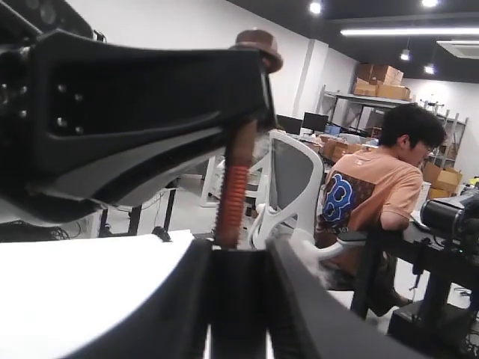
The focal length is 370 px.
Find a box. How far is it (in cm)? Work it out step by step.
Pixel: (394, 93)
Endpoints: (377, 90), (409, 93)
Span in pixels = √((409 - 377)² + (93 - 90)²) = 32 px
True span ≈ 51.3 cm
Distance = focal length · true span / span in pixels = 370 · 51.3 / 32 = 593.2 cm
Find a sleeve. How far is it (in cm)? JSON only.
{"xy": [401, 201], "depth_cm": 143.3}
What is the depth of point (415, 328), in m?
1.47
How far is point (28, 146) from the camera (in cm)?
11.1
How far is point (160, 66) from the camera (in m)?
0.12
